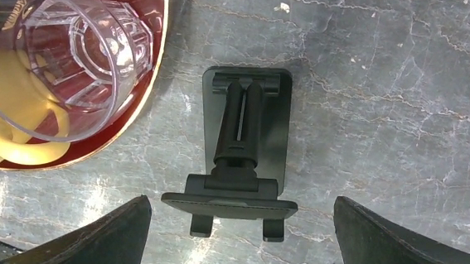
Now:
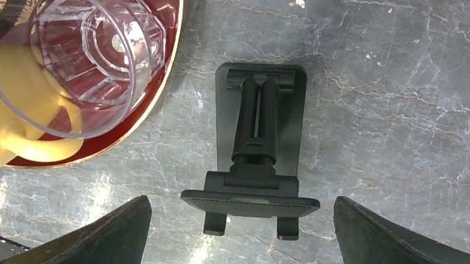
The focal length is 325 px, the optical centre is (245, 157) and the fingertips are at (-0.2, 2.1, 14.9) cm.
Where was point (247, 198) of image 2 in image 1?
[225, 200]
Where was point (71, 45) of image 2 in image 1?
[59, 49]
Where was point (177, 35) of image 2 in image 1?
[163, 39]
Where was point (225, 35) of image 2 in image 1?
[211, 39]
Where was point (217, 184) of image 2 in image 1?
[198, 187]
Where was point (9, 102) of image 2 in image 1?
out of view
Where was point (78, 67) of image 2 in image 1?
[66, 71]
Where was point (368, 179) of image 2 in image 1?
[355, 181]
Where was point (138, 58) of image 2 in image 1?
[126, 62]
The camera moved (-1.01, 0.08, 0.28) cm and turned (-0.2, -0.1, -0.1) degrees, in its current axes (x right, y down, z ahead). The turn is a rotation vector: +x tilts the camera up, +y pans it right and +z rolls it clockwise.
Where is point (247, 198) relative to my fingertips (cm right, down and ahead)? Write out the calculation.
In image 1: (225, 200)
Lens distortion: small
Without the rotation = (225, 200) rotated by (0.2, 0.1, 0.1) degrees = (226, 199)
Parallax in x = 226 - 247 = -21 px
Pixels from centre = 226 - 245 = -19 px
Depth = (focal length · move right - pixels from centre · move ahead) / parallax = (325 · (-1.01) - (-19) · 0.28) / (-21) = (-328.25 - (-5.32)) / (-21) = -322.93 / (-21) = 15.4 cm
Right of the camera = (x - centre x) · depth / focal length = (247 - 245) · 15.4 / 325 = 0.1 cm
Down from the camera = (y - centre y) · depth / focal length = (198 - 157) · 15.4 / 325 = 1.9 cm
Offset = (right, down, depth) - fingertips = (0.1, 1.9, 15.4) - (-0.2, 2.1, 14.9) = (0.3, -0.2, 0.5) cm
Between the fingers? yes
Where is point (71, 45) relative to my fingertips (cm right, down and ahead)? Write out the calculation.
In image 1: (59, 49)
Lens distortion: small, but the point shifts too little to triangulate reliably
Estimated depth ≈ 22.4 cm
Right of the camera = (x - centre x) · depth / focal length = (71 - 245) · 22.4 / 325 = -12.0 cm
Down from the camera = (y - centre y) · depth / focal length = (45 - 157) · 22.4 / 325 = -7.7 cm
Offset = (right, down, depth) - fingertips = (-12.0, -7.7, 22.4) - (-0.2, 2.1, 14.9) = (-11.8, -9.8, 7.5) cm
Between the fingers? no
